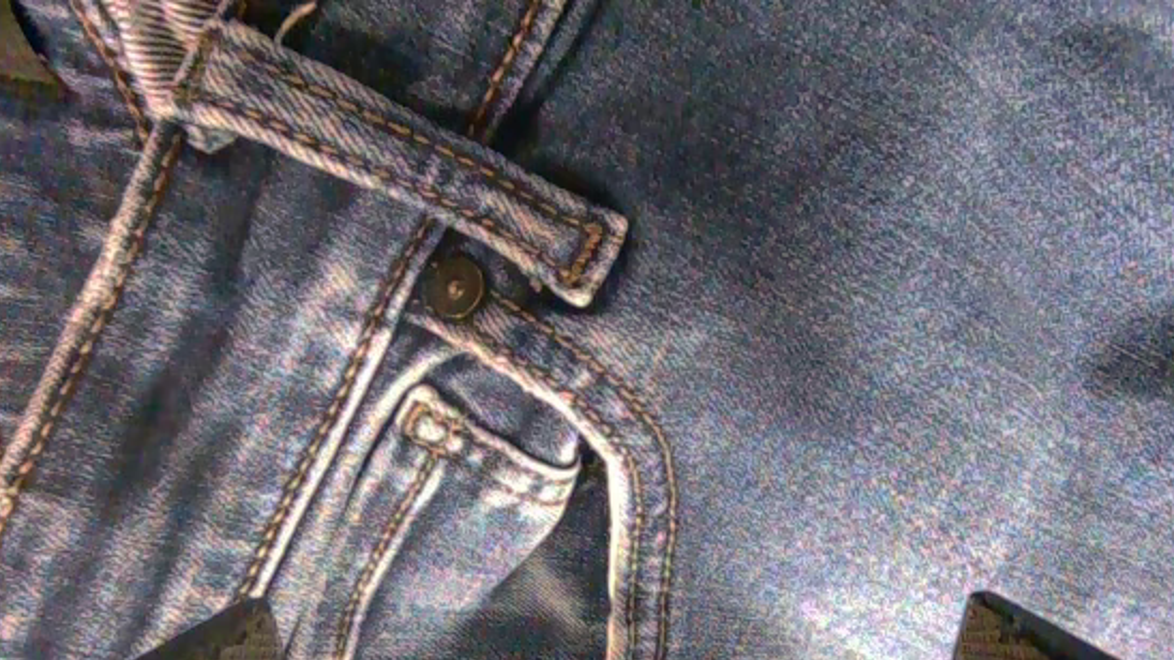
A grasp on the small metal rivet at column 455, row 288 requires a jaw opening of about 1.0 cm.
Measured from the camera, the small metal rivet at column 455, row 288 is 12.0 cm away.
